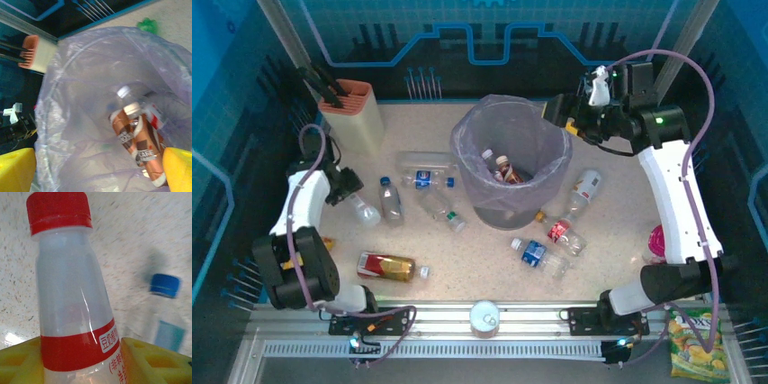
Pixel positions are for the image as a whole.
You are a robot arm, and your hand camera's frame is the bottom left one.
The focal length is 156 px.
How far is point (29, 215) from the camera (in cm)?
7.8
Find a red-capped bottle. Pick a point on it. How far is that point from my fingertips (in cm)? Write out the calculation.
Where the fingertips would meet: pixel (86, 344), depth ≈ 9.3 cm
Red-capped bottle: pixel (70, 308), depth ≈ 6.9 cm
Ahead = object depth - fingertip depth = 6.9 - 9.3 = -2.4 cm
Right of the fingertips ≈ -0.7 cm
Down from the fingertips ≈ -2.5 cm
Total distance = sqrt(ahead^2 + right^2 + down^2) = sqrt((-2.4)^2 + (-0.7)^2 + (-2.5)^2) = 3.5 cm
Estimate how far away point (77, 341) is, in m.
0.067
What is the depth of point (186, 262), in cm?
20.7
